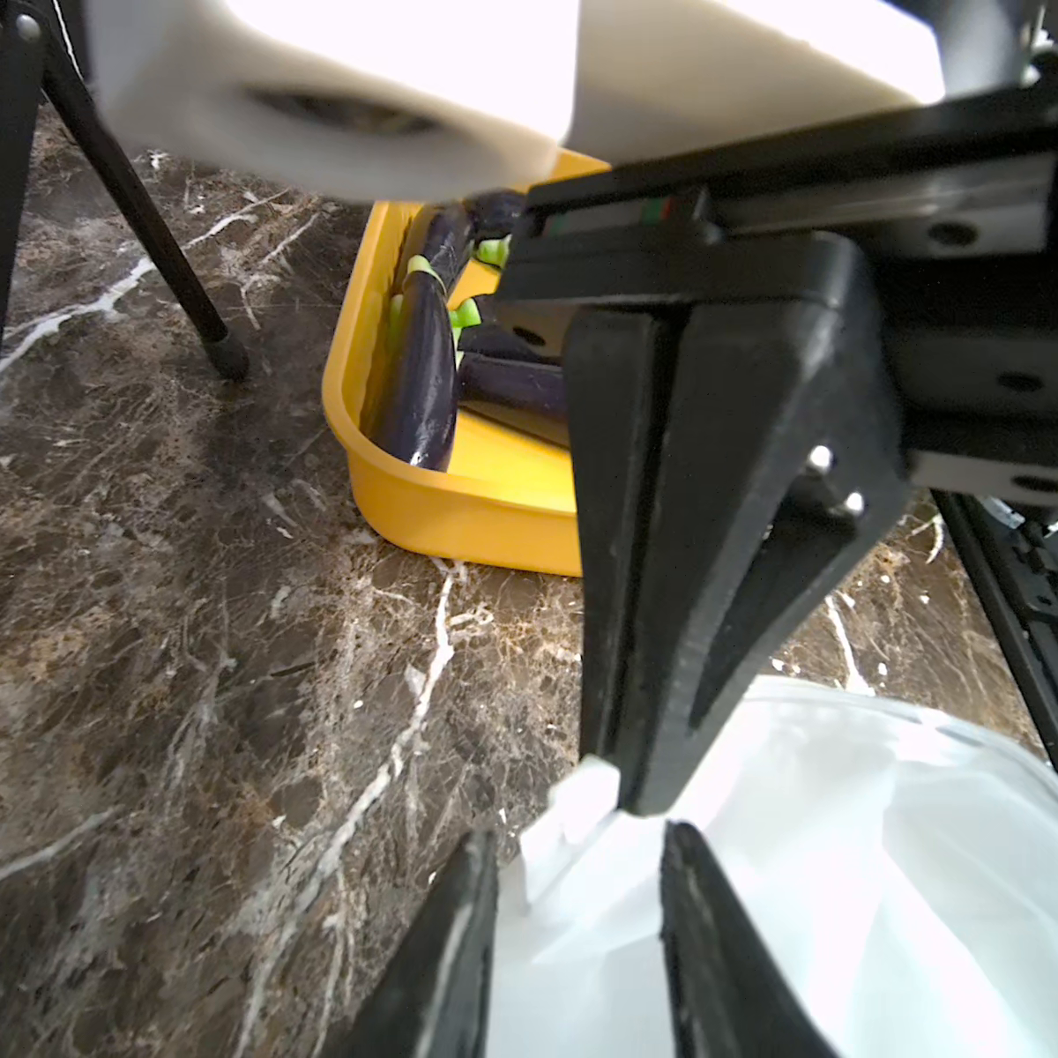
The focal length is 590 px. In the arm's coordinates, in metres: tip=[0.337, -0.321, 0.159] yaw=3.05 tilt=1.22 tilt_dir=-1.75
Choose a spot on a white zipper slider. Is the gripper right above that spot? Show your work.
White zipper slider: pixel (577, 812)
Where the gripper would land: (571, 847)
Error right in the image: about -0.001 m
Error up in the image: about 0.003 m
Image right, in the arm's axes = (cos(yaw), sin(yaw)) = (cos(3.05), sin(3.05)) = (-0.996, 0.091)
Image up, in the arm's axes = (-sin(yaw), cos(yaw)) = (-0.091, -0.996)
Move = error right * image right + error up * image up = -0.001 * (-0.996, 0.091) + 0.003 * (-0.091, -0.996) = (0.001, -0.003) m
Target = tip + move = (0.337, -0.321) + (0.001, -0.003) = (0.338, -0.324) m
Distance to move = sqrt(0.001^2 + (-0.003)^2) = 0.003 m
Lined up (within 0.02 m)? 0.003 < 0.02, so yes
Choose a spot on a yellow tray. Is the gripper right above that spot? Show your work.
Yellow tray: pixel (463, 523)
Where the gripper would land: (571, 847)
Error right in the image: about -0.025 m
Error up in the image: about 0.144 m
Image right, in the arm's axes = (cos(yaw), sin(yaw)) = (cos(3.05), sin(3.05)) = (-0.996, 0.091)
Image up, in the arm's axes = (-sin(yaw), cos(yaw)) = (-0.091, -0.996)
Move = error right * image right + error up * image up = -0.025 * (-0.996, 0.091) + 0.144 * (-0.091, -0.996) = (0.012, -0.146) m
Target = tip + move = (0.337, -0.321) + (0.012, -0.146) = (0.349, -0.467) m
Distance to move = sqrt(0.012^2 + (-0.146)^2) = 0.146 m
Lined up (within 0.02 m)? 0.146 >= 0.02, so no
